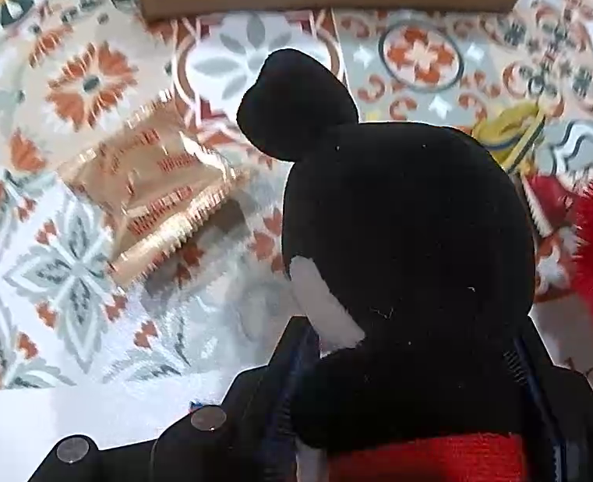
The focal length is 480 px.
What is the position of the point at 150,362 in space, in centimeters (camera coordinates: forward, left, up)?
(19.0, 6.2, -5.0)

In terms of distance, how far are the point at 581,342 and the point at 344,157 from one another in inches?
6.94

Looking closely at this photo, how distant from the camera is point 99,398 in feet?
0.60

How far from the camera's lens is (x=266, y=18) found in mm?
256

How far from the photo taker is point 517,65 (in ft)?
0.85

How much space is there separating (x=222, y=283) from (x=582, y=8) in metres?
0.33

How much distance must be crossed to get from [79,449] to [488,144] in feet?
0.65

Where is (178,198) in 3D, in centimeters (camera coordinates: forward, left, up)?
(18.0, 4.6, 1.5)

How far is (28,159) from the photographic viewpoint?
0.716ft

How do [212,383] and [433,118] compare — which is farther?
[433,118]

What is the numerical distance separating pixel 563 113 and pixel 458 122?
0.07m

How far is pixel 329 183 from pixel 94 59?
0.21 meters

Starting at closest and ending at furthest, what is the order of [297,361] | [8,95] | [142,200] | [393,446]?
[393,446], [297,361], [142,200], [8,95]

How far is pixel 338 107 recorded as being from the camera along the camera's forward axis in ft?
0.39

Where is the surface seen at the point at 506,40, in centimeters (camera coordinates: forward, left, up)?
(26.5, -13.0, 12.9)

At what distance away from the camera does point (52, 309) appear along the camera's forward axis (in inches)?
7.66

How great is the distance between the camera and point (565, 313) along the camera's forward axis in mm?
205

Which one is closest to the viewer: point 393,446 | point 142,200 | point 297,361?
point 393,446

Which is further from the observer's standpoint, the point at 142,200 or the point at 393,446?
the point at 142,200

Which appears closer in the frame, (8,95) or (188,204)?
(188,204)

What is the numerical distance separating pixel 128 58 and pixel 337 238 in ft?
0.68

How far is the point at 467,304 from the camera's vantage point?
90 millimetres

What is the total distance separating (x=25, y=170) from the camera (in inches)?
8.50
